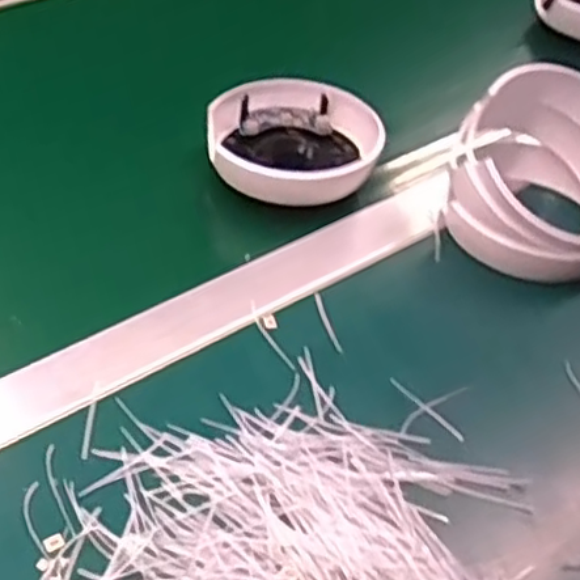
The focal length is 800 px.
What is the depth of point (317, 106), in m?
0.526
